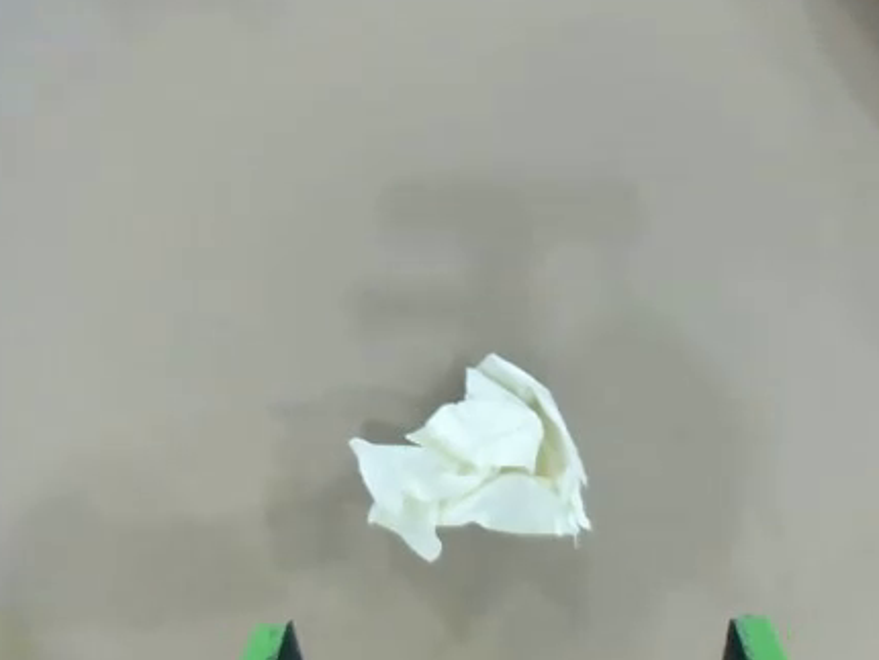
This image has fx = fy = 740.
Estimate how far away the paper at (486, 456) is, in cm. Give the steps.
Actual size ≈ 5.9 cm
Edges: (367, 487), (569, 436)
Size in the image = √((569 − 367)² + (487 − 436)²) = 208 px
Depth = focal length × actual size ÷ size in the image = 740 × 5.9 ÷ 208 = 21.0 cm
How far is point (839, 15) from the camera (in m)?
0.225
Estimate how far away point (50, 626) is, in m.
0.237
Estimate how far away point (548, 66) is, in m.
0.222
